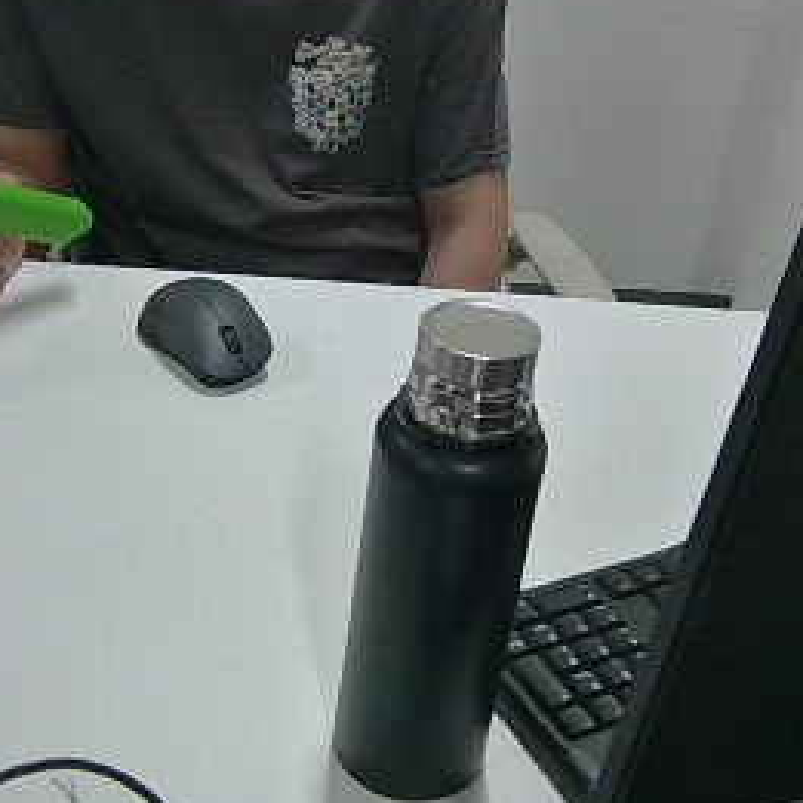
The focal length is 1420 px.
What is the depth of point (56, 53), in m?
1.18
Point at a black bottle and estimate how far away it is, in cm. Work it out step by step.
Position in the image: (459, 444)
Edge pixels: (362, 536), (523, 563)
Span in pixels = √((523 - 362)² + (563 - 536)²) = 163 px
Actual span ≈ 6.7 cm
Distance from the camera = focal length · actual span / span in pixels = 1420 · 6.7 / 163 = 58.4 cm
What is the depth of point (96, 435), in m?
0.83
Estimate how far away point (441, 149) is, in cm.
124.6
